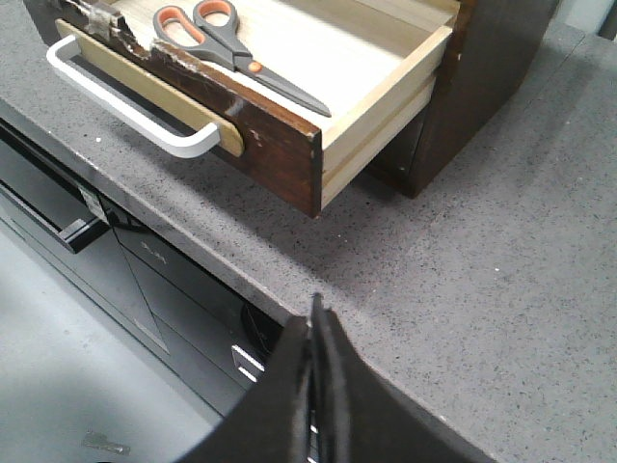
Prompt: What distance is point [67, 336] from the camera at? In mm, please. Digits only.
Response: 1211

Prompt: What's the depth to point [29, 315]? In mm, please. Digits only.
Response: 1243

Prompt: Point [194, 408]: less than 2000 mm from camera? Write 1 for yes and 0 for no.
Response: 1

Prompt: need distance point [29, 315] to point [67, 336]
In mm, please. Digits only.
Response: 126

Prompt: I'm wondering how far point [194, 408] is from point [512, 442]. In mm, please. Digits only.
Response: 919

